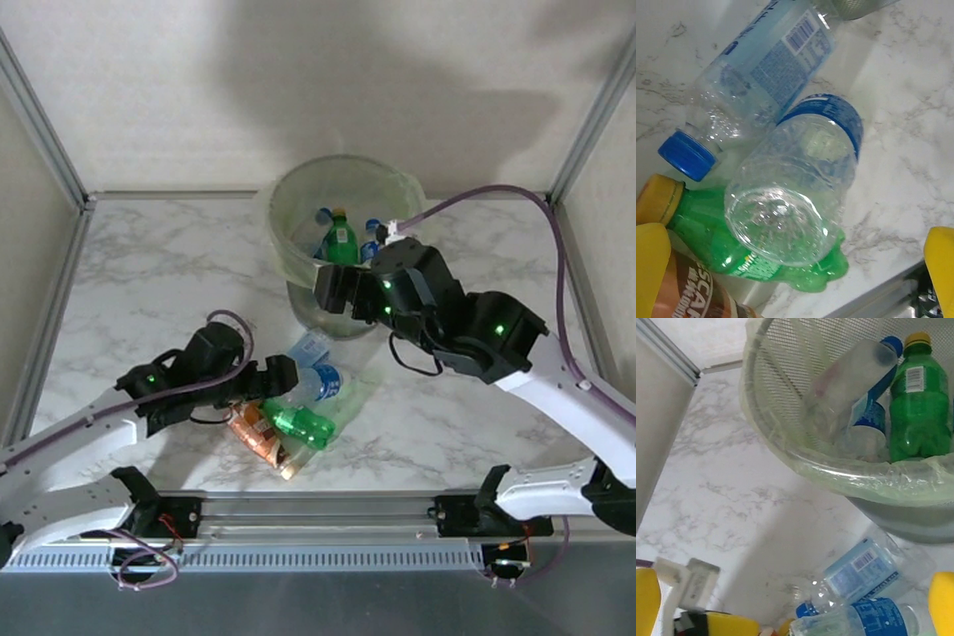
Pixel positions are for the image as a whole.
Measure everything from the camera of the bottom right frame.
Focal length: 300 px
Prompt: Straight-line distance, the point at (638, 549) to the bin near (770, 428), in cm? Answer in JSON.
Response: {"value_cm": 56.5}

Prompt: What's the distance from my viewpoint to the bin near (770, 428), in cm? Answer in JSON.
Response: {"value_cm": 22.6}

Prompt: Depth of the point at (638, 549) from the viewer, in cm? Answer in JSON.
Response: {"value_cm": 65.1}

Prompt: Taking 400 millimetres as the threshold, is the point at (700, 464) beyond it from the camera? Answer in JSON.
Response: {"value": true}

